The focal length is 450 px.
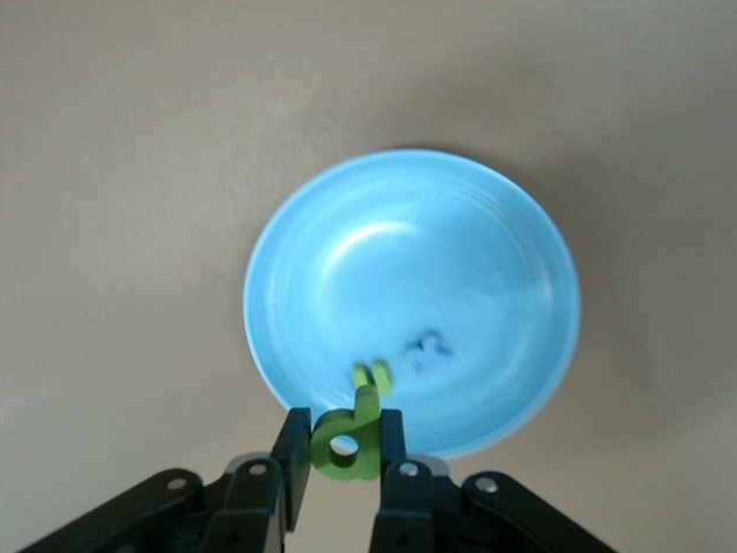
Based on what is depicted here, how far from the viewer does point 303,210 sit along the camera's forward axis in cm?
26.7

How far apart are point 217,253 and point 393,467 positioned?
0.214 m

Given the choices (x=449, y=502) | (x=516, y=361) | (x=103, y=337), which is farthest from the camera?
(x=103, y=337)

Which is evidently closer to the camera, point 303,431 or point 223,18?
point 303,431

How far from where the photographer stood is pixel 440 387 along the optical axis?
0.302 meters

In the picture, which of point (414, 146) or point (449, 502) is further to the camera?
point (414, 146)

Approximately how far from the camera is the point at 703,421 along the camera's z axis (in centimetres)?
30.1

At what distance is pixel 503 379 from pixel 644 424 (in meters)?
0.109

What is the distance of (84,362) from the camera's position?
0.326 metres

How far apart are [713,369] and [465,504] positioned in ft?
0.892

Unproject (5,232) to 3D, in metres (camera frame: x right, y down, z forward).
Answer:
(-0.242, -0.029, 0.301)

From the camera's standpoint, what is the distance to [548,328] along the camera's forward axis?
0.893 feet

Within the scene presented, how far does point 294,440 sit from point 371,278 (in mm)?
158

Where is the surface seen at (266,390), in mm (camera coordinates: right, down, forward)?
(-73, 81, 321)

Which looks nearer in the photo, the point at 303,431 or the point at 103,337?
the point at 303,431

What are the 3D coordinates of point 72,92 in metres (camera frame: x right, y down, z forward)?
(-0.177, -0.110, 0.270)

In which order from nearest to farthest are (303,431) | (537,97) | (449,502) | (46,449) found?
1. (449,502)
2. (303,431)
3. (537,97)
4. (46,449)

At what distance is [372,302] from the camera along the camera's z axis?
0.289 meters

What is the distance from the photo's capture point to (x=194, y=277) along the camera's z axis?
0.299m

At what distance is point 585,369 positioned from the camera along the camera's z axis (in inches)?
11.68

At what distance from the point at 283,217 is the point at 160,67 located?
0.114 meters

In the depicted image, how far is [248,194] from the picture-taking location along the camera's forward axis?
280mm

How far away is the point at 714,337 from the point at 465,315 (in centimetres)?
15.9
